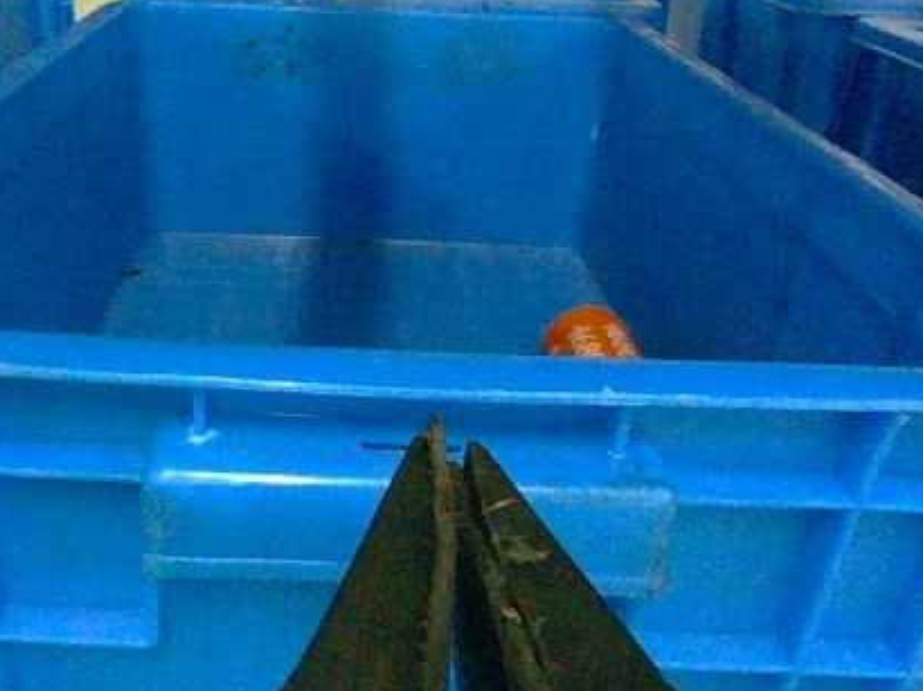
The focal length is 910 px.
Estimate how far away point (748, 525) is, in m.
0.192
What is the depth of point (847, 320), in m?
0.285
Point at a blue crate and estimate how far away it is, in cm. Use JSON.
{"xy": [278, 368], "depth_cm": 17.3}
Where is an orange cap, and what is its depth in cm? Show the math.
Pixel: (588, 334)
Edge pixels: (545, 331), (629, 331)
Apparent span = 629 − 545 = 84 px
Physical span ≈ 3.8 cm
Depth = focal length × physical span ÷ apparent span = 910 × 3.8 ÷ 84 = 41.2 cm
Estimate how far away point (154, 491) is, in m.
0.174
